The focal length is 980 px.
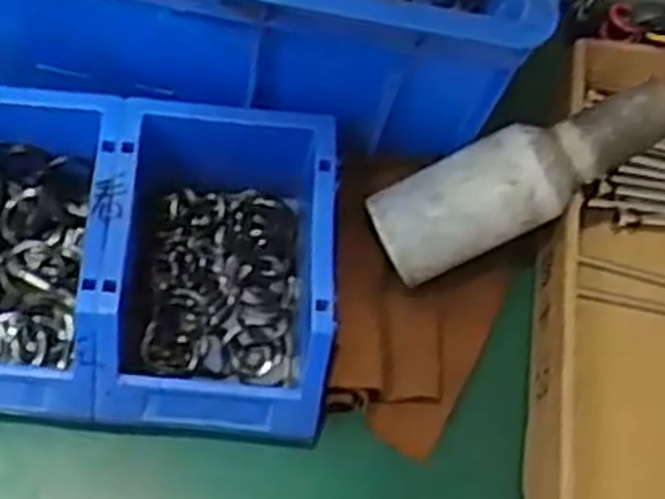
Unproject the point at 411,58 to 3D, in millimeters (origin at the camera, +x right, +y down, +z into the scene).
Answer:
(35, -88, 466)

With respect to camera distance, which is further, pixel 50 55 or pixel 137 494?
pixel 50 55

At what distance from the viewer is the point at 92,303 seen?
17.12 inches

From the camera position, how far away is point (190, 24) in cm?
50.8

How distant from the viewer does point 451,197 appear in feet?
1.61

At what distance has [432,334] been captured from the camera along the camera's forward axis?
0.52 meters

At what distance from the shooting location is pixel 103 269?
44.1 cm

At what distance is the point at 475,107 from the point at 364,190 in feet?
0.24

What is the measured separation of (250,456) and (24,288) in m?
0.14

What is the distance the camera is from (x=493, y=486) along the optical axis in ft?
1.64

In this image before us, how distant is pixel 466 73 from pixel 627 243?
15.4 cm

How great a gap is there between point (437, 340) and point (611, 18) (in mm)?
204

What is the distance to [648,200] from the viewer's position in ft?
1.85

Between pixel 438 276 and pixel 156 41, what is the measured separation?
193mm

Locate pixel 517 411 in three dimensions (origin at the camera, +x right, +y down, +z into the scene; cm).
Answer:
(9.4, 8.4, 51.6)

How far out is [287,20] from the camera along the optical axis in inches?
17.57

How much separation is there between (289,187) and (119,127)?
10.6cm

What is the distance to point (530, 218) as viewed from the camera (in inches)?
19.40

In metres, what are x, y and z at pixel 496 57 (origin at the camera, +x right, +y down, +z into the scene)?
(0.072, -0.086, 0.457)
